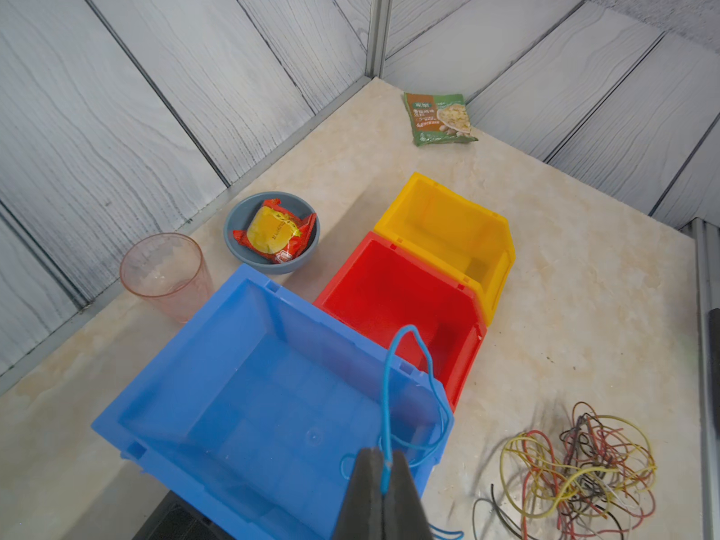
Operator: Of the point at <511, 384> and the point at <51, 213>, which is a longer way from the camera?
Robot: The point at <511, 384>
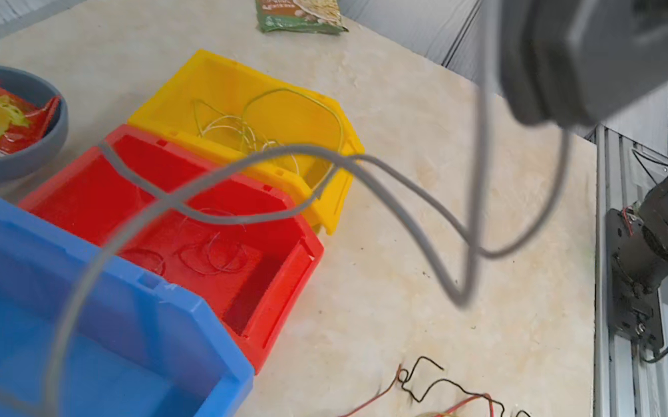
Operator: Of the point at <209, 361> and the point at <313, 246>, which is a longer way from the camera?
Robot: The point at <313, 246>
